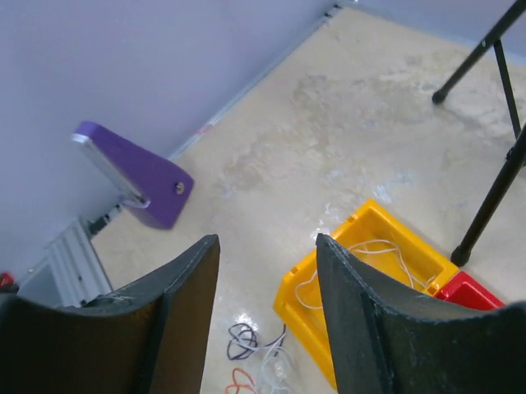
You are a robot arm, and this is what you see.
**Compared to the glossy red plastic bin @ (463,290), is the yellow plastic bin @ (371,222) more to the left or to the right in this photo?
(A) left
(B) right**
A

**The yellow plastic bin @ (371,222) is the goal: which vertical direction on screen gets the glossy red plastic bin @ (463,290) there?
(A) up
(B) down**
A

